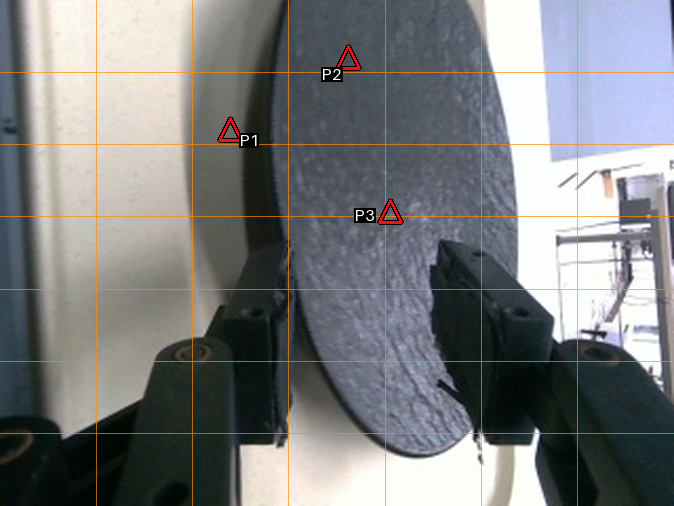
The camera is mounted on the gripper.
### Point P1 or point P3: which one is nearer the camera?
Point P1

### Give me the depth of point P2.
17.2 centimetres

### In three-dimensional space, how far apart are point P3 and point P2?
6.1 centimetres

